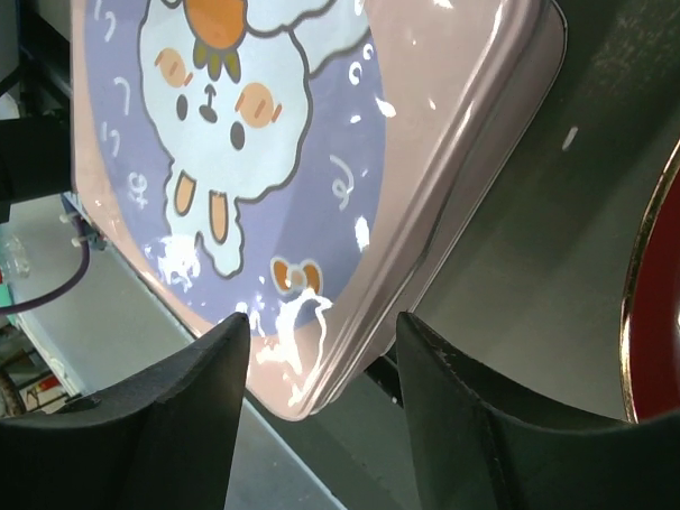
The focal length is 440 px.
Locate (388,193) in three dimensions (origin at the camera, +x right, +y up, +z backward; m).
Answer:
(0.013, 0.017, -0.121)

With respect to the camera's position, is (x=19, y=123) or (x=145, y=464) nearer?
(x=145, y=464)

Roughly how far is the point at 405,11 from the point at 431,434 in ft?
0.321

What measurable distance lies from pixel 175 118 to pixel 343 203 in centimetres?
8.4

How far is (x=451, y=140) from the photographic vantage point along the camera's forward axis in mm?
106

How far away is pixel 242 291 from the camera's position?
0.176 meters

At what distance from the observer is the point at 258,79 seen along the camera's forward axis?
0.138m

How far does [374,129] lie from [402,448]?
7.64 inches

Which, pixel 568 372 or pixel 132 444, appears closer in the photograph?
pixel 132 444

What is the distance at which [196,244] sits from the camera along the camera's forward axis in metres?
0.185

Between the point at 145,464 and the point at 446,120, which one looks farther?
the point at 446,120

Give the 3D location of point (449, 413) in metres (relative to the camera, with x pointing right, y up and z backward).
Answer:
(0.022, -0.031, -0.086)

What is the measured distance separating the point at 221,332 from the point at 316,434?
0.202 metres

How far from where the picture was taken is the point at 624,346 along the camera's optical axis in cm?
13.0

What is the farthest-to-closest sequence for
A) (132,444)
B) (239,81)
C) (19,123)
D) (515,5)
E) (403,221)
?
1. (19,123)
2. (239,81)
3. (403,221)
4. (515,5)
5. (132,444)

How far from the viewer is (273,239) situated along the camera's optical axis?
156mm

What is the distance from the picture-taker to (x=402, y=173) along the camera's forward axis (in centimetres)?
11.6

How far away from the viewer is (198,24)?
5.79 inches

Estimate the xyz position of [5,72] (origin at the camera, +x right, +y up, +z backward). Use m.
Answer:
(-0.286, 0.156, -0.369)

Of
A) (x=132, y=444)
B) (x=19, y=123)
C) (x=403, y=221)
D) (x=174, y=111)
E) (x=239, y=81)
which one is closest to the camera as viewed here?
(x=132, y=444)

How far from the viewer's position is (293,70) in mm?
128

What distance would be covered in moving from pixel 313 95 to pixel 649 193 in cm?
10.6

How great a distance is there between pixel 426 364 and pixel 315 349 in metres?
0.062
